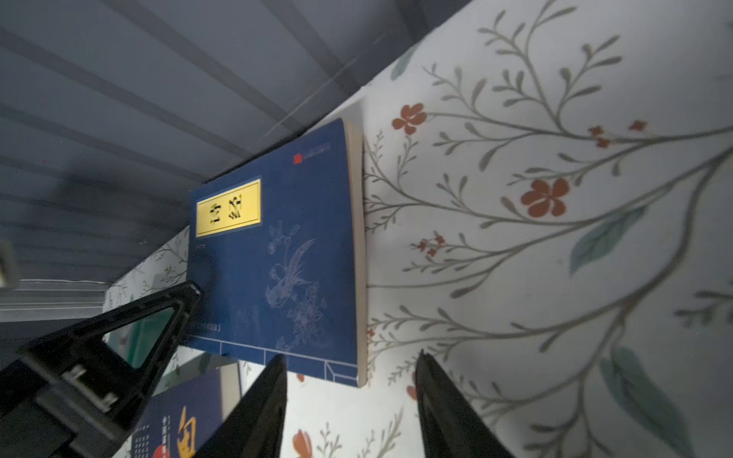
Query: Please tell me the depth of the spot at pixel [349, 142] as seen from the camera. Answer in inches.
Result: 5.5 in
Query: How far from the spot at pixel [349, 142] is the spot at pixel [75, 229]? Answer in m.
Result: 0.329 m
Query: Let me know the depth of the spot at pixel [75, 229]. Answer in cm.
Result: 27.5 cm
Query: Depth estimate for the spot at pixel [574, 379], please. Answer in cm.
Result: 8.4 cm
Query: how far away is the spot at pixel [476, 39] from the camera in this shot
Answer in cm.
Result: 12.7 cm
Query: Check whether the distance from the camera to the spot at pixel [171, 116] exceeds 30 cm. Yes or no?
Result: no
